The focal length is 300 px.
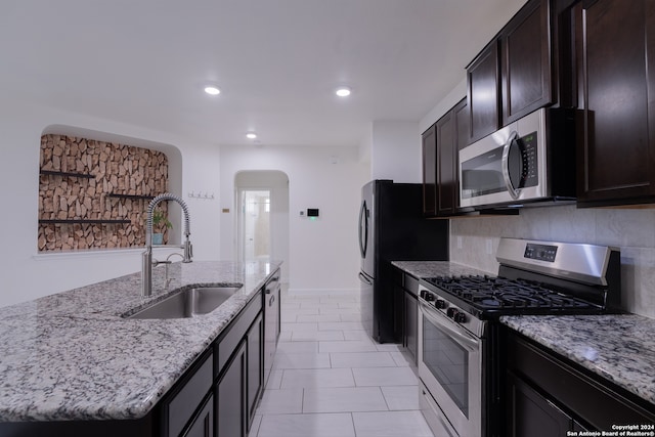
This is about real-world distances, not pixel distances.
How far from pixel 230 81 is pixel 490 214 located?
2.50 metres

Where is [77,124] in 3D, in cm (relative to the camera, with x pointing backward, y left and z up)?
(-369, 309, 116)

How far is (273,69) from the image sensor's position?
2562 mm

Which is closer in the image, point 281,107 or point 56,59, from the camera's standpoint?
point 56,59

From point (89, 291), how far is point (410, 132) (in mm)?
3579

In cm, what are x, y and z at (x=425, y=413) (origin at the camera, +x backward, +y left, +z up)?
(-189, -62, -124)

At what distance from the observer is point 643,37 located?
37.5 inches

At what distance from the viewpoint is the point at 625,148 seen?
3.32ft

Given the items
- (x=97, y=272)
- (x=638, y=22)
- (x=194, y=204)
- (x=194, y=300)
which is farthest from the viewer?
(x=194, y=204)

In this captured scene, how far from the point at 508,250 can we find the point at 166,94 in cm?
342

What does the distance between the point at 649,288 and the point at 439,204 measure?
1.55m

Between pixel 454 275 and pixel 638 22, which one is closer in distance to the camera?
pixel 638 22

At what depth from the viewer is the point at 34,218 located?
338 centimetres

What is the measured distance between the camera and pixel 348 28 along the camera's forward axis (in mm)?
2039

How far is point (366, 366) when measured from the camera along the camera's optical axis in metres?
2.60

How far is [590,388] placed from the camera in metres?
0.87

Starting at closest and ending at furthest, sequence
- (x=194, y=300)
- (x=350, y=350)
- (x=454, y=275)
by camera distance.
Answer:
1. (x=194, y=300)
2. (x=454, y=275)
3. (x=350, y=350)

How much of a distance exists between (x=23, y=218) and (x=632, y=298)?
5.11 m

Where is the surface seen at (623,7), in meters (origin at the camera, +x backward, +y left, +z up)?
(-1.01, -1.01, 0.72)

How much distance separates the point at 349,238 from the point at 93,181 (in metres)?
3.97

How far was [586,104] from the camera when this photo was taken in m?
1.16

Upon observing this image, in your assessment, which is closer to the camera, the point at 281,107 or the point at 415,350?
the point at 415,350

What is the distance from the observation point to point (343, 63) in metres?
2.48
